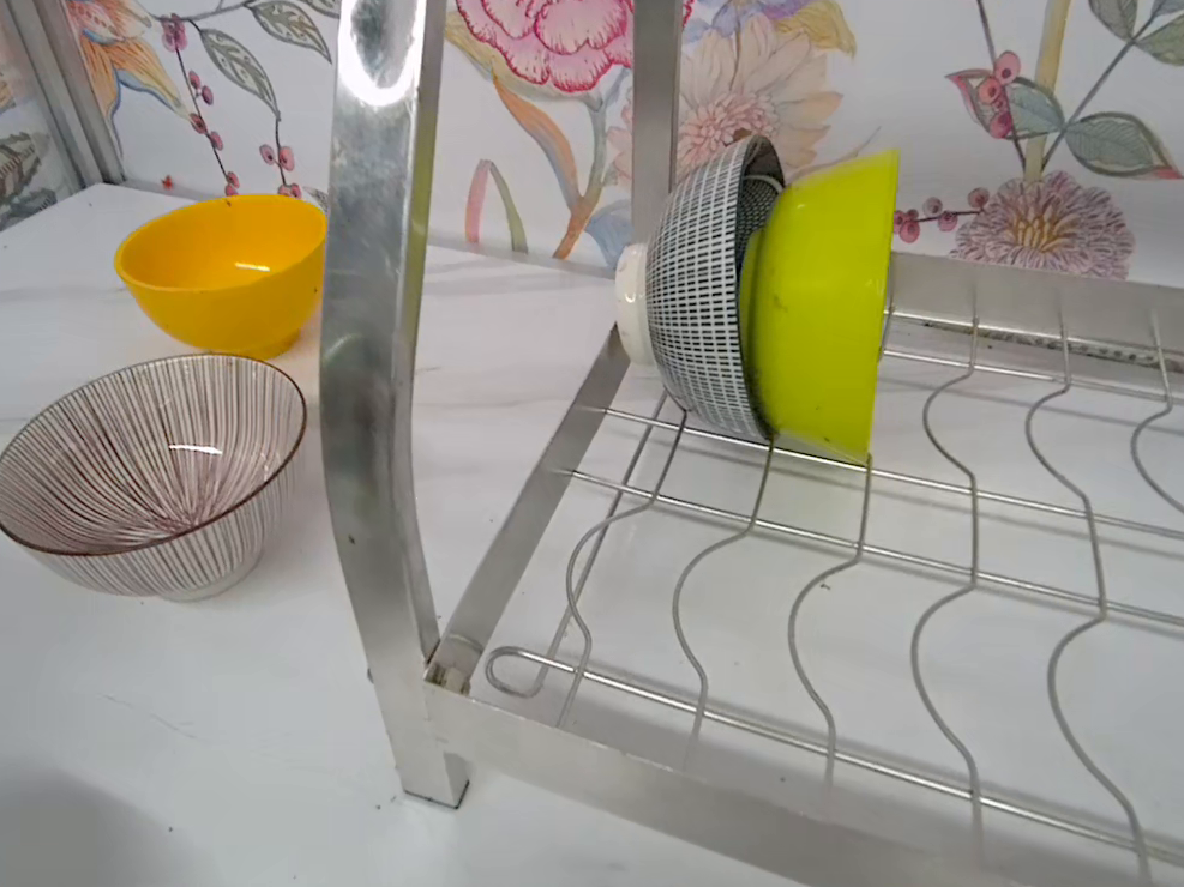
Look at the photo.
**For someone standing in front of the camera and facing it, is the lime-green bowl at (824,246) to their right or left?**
Left.

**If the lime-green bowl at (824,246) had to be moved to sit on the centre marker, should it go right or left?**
Left.

